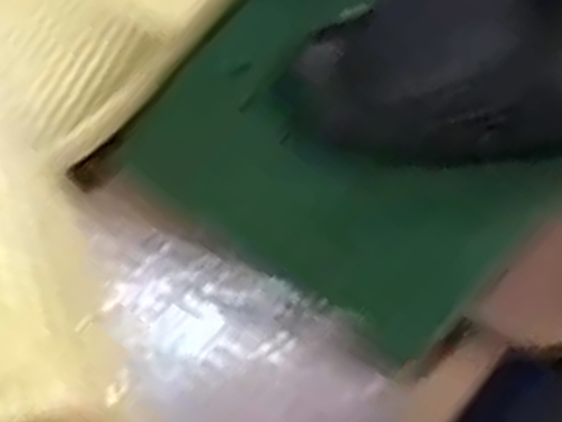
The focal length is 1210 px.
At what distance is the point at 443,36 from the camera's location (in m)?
0.72

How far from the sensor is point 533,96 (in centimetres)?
71.1

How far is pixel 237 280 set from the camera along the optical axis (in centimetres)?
58.5

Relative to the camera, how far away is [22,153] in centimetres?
36.0

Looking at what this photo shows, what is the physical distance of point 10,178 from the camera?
352mm

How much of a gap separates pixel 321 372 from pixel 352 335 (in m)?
0.03

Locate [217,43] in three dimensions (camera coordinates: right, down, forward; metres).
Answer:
(-0.040, -0.104, 0.755)

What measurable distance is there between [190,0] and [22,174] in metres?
0.38

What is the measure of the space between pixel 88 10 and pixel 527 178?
0.28m

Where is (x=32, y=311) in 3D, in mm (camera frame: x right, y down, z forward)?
(-70, 28, 340)

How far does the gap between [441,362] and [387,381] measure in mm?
32

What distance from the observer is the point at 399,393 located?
0.57m

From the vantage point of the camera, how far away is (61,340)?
0.34 meters

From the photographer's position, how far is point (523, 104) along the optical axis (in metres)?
0.71

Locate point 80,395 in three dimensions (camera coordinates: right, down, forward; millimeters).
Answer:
(-56, 52, 340)

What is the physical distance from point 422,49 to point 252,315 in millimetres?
231

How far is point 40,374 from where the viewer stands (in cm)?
33.3
